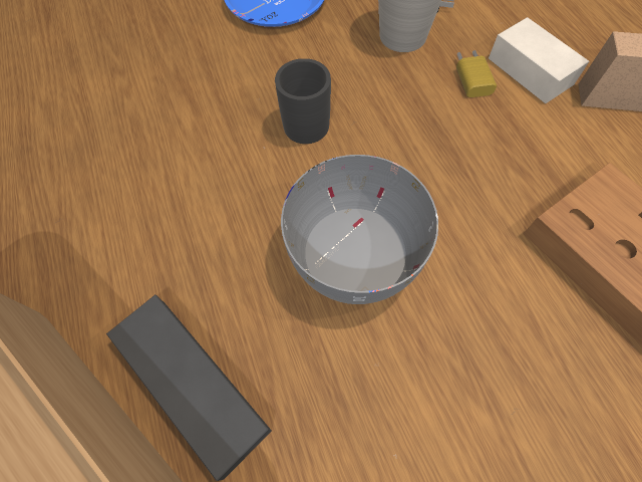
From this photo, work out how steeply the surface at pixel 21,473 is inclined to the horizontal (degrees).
0 degrees
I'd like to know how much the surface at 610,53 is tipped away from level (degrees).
90 degrees
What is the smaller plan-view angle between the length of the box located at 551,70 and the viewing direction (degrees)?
33 degrees
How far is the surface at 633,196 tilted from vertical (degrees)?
90 degrees
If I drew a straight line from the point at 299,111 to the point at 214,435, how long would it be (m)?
0.30 m
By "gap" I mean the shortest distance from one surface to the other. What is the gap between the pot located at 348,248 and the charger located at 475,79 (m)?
0.18 m
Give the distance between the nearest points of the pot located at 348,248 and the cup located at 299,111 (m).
0.07 m
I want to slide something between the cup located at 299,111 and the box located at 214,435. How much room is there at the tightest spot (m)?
0.22 m
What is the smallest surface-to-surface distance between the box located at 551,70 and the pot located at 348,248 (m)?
0.23 m
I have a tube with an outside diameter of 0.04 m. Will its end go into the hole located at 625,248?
no
